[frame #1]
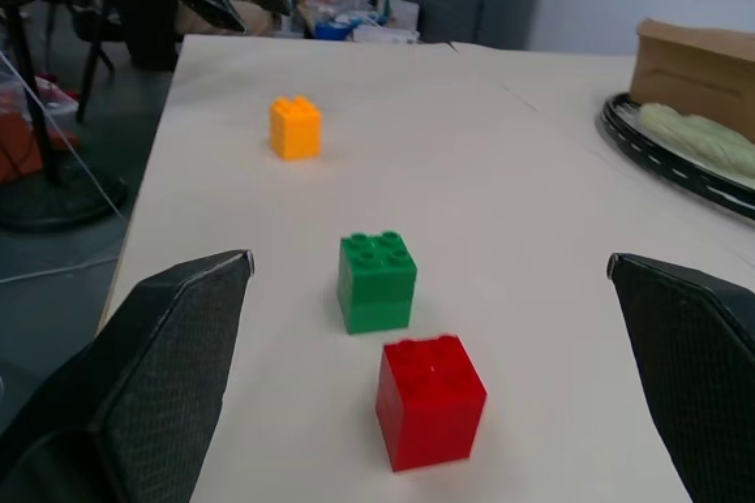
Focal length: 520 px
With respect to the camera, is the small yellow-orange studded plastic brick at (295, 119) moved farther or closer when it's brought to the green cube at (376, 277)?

closer

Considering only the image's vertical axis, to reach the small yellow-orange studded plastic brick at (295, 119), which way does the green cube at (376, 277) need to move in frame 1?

up

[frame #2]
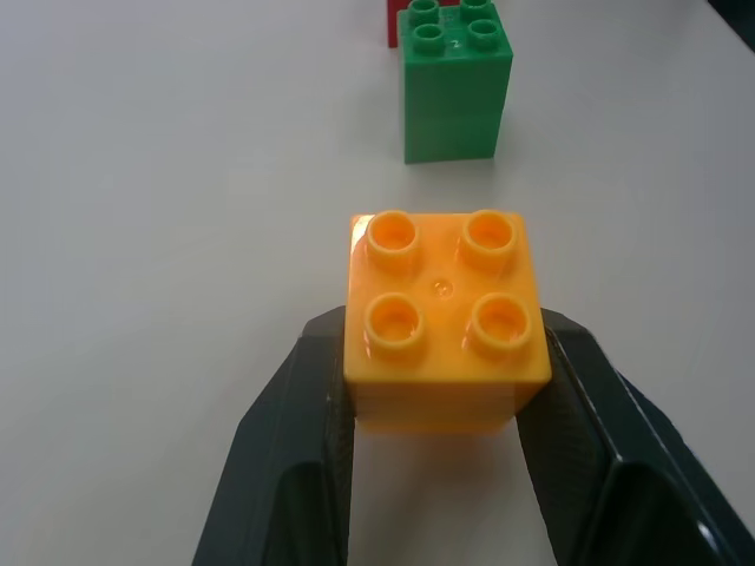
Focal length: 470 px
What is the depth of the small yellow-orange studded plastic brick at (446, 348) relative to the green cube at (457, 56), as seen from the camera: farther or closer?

closer

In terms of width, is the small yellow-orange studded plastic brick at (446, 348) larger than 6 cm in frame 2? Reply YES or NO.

NO

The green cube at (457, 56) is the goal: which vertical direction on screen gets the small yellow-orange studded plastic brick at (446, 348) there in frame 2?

up

